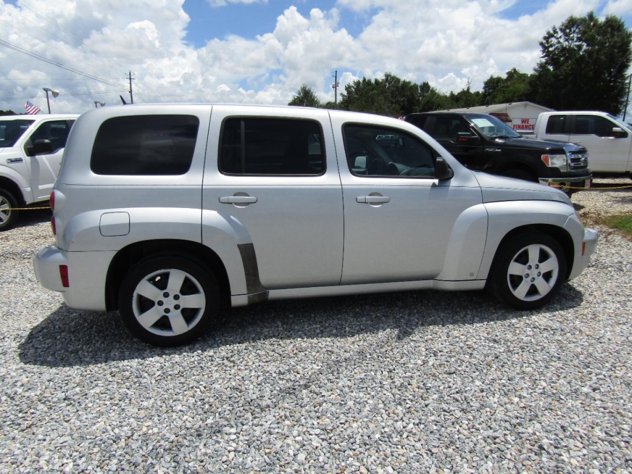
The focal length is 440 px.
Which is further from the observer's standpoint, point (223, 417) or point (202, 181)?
point (202, 181)

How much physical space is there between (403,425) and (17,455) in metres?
2.08

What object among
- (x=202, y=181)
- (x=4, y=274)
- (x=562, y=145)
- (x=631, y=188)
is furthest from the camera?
(x=631, y=188)

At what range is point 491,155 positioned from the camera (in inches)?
340

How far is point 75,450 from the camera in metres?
2.36

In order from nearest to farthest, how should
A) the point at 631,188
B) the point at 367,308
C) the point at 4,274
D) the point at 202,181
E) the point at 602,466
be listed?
the point at 602,466 < the point at 202,181 < the point at 367,308 < the point at 4,274 < the point at 631,188

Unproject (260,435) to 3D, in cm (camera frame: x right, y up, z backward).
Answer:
(-31, -111, -247)

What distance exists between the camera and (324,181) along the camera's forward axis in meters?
3.50

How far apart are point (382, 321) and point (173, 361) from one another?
1751 millimetres

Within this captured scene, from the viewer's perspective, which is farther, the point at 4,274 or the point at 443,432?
the point at 4,274

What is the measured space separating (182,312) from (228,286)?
15.6 inches

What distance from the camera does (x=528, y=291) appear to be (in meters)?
4.02

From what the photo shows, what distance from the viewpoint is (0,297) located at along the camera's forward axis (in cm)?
465

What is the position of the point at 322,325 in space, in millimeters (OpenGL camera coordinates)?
(54, -760, -3791)

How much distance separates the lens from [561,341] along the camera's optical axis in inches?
137

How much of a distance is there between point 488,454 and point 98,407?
2275 millimetres

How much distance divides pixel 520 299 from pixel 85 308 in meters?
3.61

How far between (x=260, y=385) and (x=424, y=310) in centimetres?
183

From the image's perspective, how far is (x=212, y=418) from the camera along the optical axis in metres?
2.62

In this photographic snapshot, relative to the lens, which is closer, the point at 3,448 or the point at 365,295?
the point at 3,448

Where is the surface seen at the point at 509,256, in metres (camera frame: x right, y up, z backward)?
(1.70, -0.17, -3.89)

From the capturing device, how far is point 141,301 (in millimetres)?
3332

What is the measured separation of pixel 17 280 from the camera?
5.20 m
